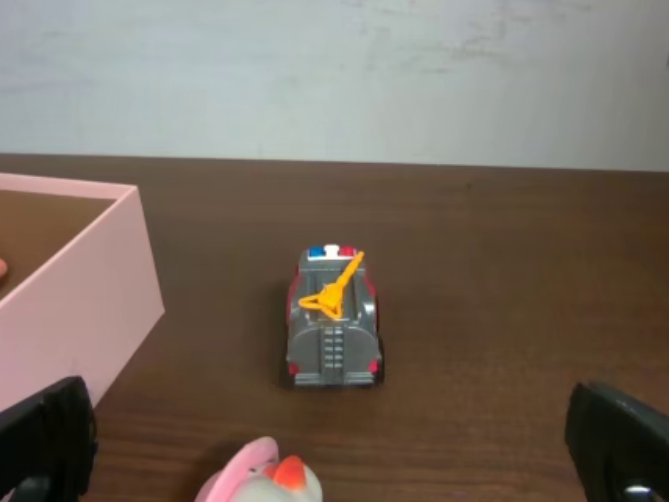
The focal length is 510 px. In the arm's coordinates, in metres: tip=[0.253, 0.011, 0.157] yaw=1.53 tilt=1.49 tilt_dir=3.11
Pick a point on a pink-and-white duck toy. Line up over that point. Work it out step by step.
Pink-and-white duck toy: at (255, 479)
Where the gripper would land: below the image
Error right in the image ≈ -0.036 m
Error up in the image ≈ 0.072 m
Image right, in the arm's axes = (cos(yaw), sin(yaw)) = (cos(1.53), sin(1.53)) = (0.041, 0.999)
Image up, in the arm's axes = (-sin(yaw), cos(yaw)) = (-0.999, 0.041)
Move = error right · image right + error up · image up = -0.036 · (0.041, 0.999) + 0.072 · (-0.999, 0.041) = (-0.073, -0.033) m
Goal = tip + move = (0.253, 0.011) + (-0.073, -0.033) = (0.180, -0.022) m
Length of the move = √((-0.073)² + (-0.033)²) = 0.080 m
Lined up to begin with (within 0.02 m)? 0.080 ≥ 0.02, so no
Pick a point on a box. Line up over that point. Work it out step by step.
Box: at (61, 322)
Where the gripper would land: below the image
Error right in the image ≈ -0.143 m
Error up in the image ≈ 0.132 m
Image right, in the arm's axes = (cos(yaw), sin(yaw)) = (cos(1.53), sin(1.53)) = (0.041, 0.999)
Image up, in the arm's axes = (-sin(yaw), cos(yaw)) = (-0.999, 0.041)
Move = error right · image right + error up · image up = -0.143 · (0.041, 0.999) + 0.132 · (-0.999, 0.041) = (-0.138, -0.137) m
Goal = tip + move = (0.253, 0.011) + (-0.138, -0.137) = (0.115, -0.126) m
Length of the move = √((-0.138)² + (-0.137)²) = 0.194 m
Lined up to begin with (within 0.02 m)? 0.194 ≥ 0.02, so no
